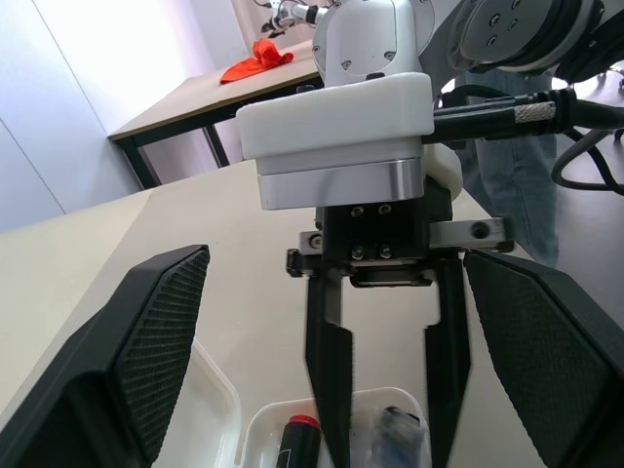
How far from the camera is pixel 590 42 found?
214 mm

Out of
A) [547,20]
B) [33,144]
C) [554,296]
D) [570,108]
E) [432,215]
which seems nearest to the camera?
[554,296]

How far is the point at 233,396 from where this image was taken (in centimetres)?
24.2

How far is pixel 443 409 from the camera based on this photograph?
12.8 centimetres

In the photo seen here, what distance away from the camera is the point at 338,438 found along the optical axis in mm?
148

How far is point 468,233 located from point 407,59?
8.2 cm

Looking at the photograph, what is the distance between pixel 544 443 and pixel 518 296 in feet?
0.087

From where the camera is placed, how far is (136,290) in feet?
0.231

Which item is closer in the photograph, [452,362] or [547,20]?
[452,362]

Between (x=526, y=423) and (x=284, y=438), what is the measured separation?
5.87 inches

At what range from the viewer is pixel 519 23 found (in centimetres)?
19.3

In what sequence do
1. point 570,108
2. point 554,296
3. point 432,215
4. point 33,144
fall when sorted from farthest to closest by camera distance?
point 33,144 > point 432,215 > point 570,108 > point 554,296

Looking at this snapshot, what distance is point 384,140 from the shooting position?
9.3 cm

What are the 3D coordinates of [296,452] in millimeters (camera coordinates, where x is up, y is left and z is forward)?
(-104, 7, 182)

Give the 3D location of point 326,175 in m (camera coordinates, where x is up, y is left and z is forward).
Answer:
(0.016, -0.004, 0.100)

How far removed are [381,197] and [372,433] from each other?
142 millimetres

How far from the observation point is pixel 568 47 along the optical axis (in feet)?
0.698

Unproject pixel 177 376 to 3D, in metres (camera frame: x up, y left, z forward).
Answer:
(-0.029, 0.028, 0.079)

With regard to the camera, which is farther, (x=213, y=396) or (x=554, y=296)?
(x=213, y=396)

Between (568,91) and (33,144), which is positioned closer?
(568,91)

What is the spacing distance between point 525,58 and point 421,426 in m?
0.202

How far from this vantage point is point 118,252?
1.754 ft

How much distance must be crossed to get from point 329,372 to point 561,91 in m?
0.118
